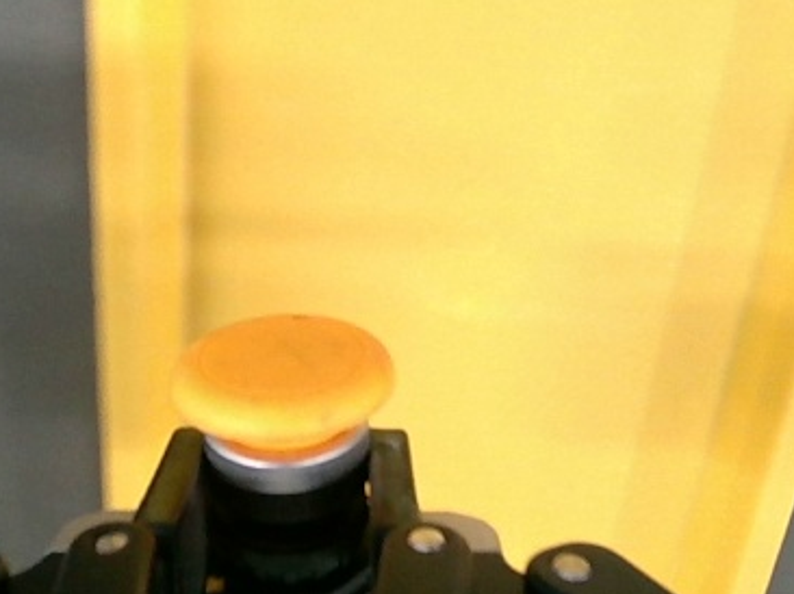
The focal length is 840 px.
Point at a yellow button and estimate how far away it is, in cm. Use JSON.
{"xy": [285, 384], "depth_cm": 14.3}
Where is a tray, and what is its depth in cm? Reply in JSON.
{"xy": [545, 113], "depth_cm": 29.5}
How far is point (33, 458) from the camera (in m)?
0.352
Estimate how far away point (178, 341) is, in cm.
32.4
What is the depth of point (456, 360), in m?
0.330
